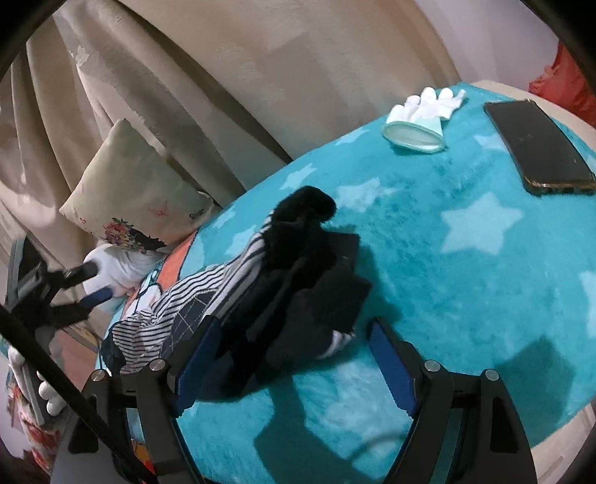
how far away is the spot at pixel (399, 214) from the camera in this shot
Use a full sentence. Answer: Relative to the camera, the spot at pixel (399, 214) sits at a depth of 152 millimetres.
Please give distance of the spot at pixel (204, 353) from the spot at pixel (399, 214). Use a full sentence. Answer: Measured in 3D, the distance from the spot at pixel (204, 353) to the spot at pixel (399, 214) is 151 millimetres.
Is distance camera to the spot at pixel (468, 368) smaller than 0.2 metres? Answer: Yep
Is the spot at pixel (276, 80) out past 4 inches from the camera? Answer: Yep
